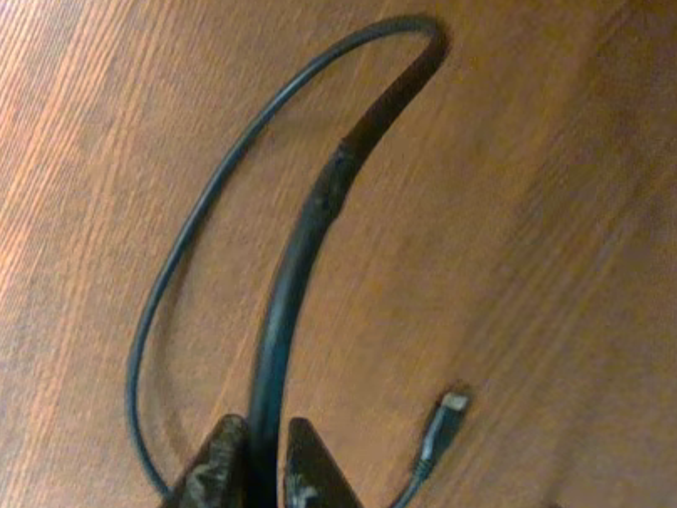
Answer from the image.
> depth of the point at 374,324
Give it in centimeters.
27
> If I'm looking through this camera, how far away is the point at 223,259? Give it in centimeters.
25
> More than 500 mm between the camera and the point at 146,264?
no
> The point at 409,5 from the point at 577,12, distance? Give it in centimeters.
8
